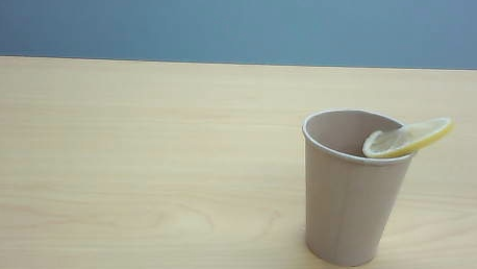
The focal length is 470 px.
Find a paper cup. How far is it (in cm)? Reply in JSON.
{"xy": [352, 188], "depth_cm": 29.6}
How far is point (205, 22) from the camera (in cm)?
70.2
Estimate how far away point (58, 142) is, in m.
0.485
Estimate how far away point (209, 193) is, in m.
0.411
